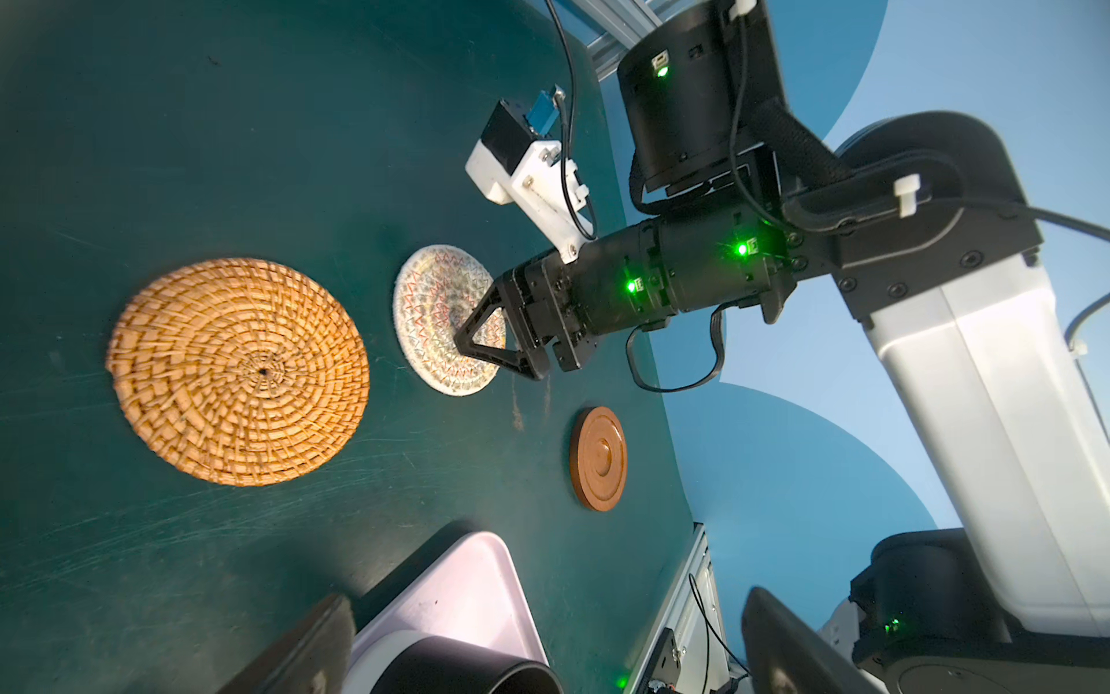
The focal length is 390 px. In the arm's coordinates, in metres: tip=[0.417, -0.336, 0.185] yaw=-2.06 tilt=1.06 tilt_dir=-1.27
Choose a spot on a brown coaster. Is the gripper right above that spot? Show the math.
Brown coaster: pixel (599, 446)
Where the gripper would land: (282, 537)
Error right in the picture ≈ 0.302 m
Error up in the picture ≈ 0.051 m
Picture right, in the arm's axes = (cos(yaw), sin(yaw)) = (cos(-2.06), sin(-2.06)) = (-0.470, -0.883)
Picture up, in the arm's axes = (-sin(yaw), cos(yaw)) = (0.883, -0.470)
Move = error right × picture right + error up × picture up = 0.302 × (-0.470, -0.883) + 0.051 × (0.883, -0.470) = (-0.097, -0.291) m
New position = tip + move = (0.417, -0.336) + (-0.097, -0.291) = (0.320, -0.627) m
Length of the move = √((-0.097)² + (-0.291)²) = 0.307 m
Lined up (within 0.02 m)? 0.307 ≥ 0.02, so no
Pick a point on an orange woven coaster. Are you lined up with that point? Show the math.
Orange woven coaster: pixel (237, 353)
Where the gripper would land: (282, 537)
Error right in the picture ≈ -0.029 m
Error up in the picture ≈ 0.083 m
Picture right, in the arm's axes = (cos(yaw), sin(yaw)) = (cos(-2.06), sin(-2.06)) = (-0.470, -0.883)
Picture up, in the arm's axes = (-sin(yaw), cos(yaw)) = (0.883, -0.470)
Move = error right × picture right + error up × picture up = -0.029 × (-0.470, -0.883) + 0.083 × (0.883, -0.470) = (0.087, -0.013) m
New position = tip + move = (0.417, -0.336) + (0.087, -0.013) = (0.504, -0.349) m
Length of the move = √(0.087² + (-0.013)²) = 0.088 m
Lined up (within 0.02 m)? 0.088 ≥ 0.02, so no
